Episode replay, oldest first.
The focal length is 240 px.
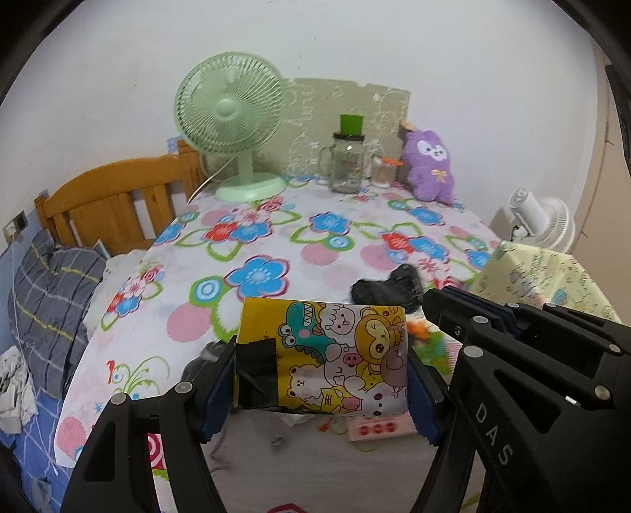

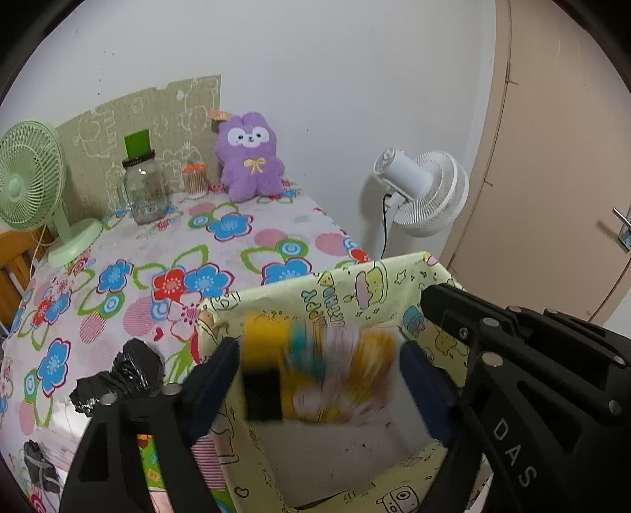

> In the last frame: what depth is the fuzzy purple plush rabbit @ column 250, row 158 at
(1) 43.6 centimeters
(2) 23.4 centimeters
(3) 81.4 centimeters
1
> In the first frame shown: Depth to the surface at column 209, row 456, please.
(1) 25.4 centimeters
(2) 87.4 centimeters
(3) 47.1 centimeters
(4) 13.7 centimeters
4
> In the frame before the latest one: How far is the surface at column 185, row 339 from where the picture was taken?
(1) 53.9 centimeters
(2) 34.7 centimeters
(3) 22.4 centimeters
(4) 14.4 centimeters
3
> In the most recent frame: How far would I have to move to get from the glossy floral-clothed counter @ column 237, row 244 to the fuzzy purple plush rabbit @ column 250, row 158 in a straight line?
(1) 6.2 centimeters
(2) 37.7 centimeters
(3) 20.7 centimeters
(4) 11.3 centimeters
3
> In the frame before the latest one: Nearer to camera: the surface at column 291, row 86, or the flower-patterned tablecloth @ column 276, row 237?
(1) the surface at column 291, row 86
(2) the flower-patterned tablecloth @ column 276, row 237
2
